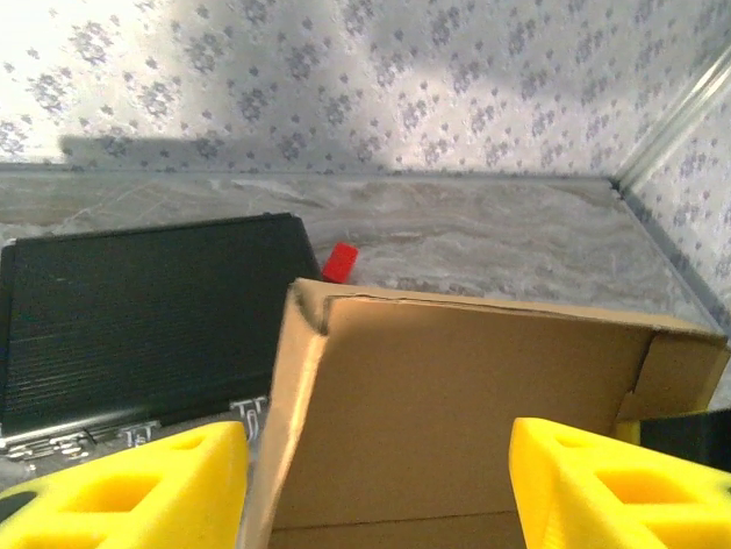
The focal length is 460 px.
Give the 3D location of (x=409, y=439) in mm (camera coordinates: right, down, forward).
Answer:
(22, 83, 228)

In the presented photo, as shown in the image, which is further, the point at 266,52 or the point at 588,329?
the point at 266,52

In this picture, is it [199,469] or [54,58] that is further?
[54,58]

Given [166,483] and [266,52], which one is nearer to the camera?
[166,483]

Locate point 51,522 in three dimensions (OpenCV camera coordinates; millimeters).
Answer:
(-40, 32, 58)

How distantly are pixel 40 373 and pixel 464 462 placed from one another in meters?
0.344

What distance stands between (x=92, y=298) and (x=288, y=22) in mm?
370

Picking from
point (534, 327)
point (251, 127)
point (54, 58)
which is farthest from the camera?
point (251, 127)

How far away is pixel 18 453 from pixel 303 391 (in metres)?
0.339

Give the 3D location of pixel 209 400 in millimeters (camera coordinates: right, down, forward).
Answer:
(-138, 112, 404)

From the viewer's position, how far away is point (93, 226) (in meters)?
0.547

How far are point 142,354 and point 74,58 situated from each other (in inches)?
13.77

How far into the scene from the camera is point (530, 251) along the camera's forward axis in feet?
2.274

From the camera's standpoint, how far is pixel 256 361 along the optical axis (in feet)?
1.384

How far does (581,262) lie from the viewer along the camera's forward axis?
2.311ft

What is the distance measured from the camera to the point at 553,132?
76.6 cm

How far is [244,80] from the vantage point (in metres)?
0.570

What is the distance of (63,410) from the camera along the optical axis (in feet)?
1.182

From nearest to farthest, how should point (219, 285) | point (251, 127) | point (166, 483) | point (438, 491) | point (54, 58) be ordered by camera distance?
point (166, 483) → point (438, 491) → point (219, 285) → point (54, 58) → point (251, 127)

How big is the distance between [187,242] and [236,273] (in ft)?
0.211

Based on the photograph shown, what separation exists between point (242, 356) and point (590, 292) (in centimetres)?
51.3

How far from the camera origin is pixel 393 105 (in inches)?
25.60

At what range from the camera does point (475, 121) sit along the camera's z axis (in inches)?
27.85
